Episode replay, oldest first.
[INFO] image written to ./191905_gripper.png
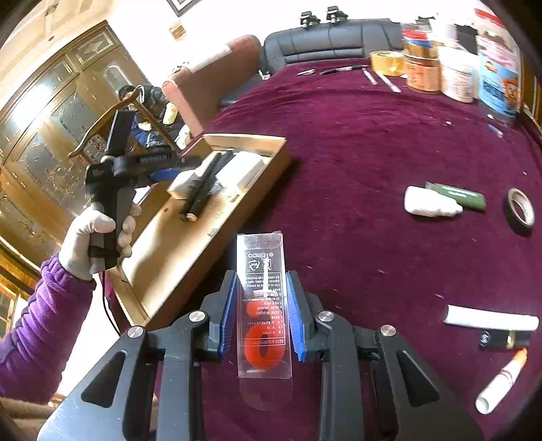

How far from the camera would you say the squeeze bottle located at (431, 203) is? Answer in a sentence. From where the picture was taken, the squeeze bottle located at (431, 203) is about 5.8 inches away.
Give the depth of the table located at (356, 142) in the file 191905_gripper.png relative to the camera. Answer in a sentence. The z-distance from the camera to the table located at (356, 142) in the file 191905_gripper.png is 10.1 inches.
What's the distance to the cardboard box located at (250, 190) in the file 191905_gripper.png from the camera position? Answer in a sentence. The camera is separated from the cardboard box located at (250, 190) in the file 191905_gripper.png by 9.2 inches.
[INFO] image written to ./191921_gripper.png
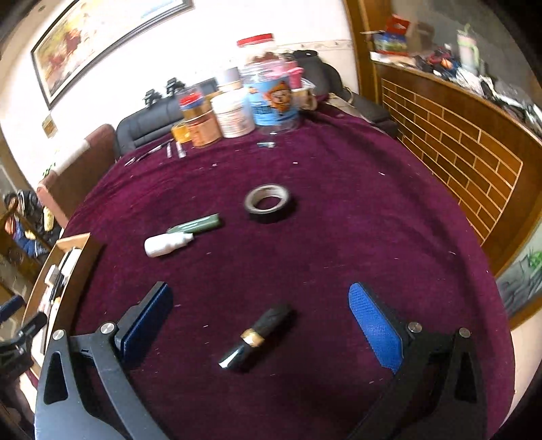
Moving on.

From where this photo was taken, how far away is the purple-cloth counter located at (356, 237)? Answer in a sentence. From the viewpoint of this photo, the purple-cloth counter located at (356, 237) is 8.2 inches away.
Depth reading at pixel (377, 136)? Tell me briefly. Measured from the camera, pixel (377, 136) is 11.7 inches away.
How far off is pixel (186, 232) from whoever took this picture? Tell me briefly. Along the camera's viewing axis, pixel (186, 232) is 10.5 inches out.
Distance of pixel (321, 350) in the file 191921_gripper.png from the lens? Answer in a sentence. Measured from the camera, pixel (321, 350) in the file 191921_gripper.png is 5.6 inches away.
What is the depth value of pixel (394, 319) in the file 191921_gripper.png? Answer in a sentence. The camera is separated from pixel (394, 319) in the file 191921_gripper.png by 2.7 inches.
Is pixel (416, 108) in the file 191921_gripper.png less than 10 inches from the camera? No
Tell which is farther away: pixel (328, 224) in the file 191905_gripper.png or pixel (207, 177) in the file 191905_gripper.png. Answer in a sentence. Given pixel (328, 224) in the file 191905_gripper.png and pixel (207, 177) in the file 191905_gripper.png, the farther one from the lens is pixel (207, 177) in the file 191905_gripper.png.
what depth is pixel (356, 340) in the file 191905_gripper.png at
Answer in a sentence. Pixel (356, 340) in the file 191905_gripper.png appears at a camera distance of 2.6 inches.
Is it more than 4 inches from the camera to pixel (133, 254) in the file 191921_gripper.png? Yes
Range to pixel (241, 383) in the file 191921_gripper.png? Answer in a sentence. As far as I can tell, pixel (241, 383) in the file 191921_gripper.png is 5.4 inches from the camera.
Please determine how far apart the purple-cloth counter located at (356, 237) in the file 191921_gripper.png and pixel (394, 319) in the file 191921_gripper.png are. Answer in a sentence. The vector from the purple-cloth counter located at (356, 237) in the file 191921_gripper.png to pixel (394, 319) in the file 191921_gripper.png has a length of 5.9 inches.
